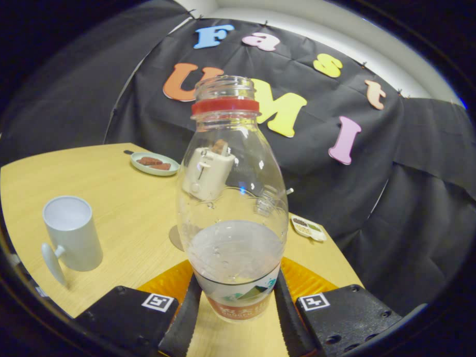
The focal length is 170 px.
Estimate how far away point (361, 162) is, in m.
0.731
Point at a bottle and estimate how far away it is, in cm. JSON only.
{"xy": [233, 215], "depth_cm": 7.5}
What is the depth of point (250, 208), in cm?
7.6
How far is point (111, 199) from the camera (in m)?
0.347
